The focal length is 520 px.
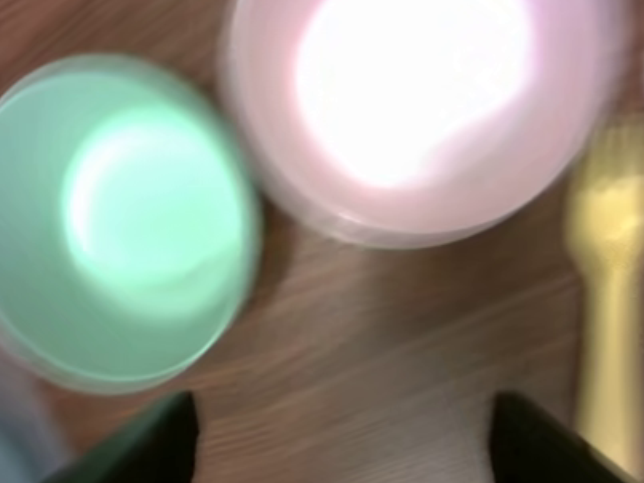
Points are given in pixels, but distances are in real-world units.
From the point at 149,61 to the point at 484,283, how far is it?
173mm

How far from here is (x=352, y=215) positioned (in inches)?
8.61

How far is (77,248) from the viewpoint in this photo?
24.4 cm

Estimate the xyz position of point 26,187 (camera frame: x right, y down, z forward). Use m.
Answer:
(-0.127, -0.023, 0.224)

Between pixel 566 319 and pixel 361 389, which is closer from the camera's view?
pixel 566 319

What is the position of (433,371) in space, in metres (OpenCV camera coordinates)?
(0.048, 0.056, 0.222)

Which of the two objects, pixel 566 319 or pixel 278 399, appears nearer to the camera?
pixel 566 319

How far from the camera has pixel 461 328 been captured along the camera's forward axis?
217mm

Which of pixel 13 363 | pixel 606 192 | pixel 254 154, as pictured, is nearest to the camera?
pixel 606 192

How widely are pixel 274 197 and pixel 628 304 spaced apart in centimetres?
14.9

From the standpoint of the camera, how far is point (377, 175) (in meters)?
0.214

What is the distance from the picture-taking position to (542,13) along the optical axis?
0.194 meters

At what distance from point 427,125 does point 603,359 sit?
11.5 cm

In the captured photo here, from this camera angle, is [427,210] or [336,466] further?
[336,466]

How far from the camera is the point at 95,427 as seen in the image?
25.9cm

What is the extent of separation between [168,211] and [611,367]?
0.195 m

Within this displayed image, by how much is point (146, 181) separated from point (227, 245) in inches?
1.86

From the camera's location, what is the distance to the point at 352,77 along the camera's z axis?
210mm

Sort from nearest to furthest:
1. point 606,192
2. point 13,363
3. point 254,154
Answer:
point 606,192
point 254,154
point 13,363

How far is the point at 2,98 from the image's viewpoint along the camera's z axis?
0.244 metres

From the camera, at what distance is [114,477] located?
65 mm

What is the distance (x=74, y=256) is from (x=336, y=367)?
0.131 meters

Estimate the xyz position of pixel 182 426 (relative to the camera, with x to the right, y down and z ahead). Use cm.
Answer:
(-2.4, 3.2, 9.0)
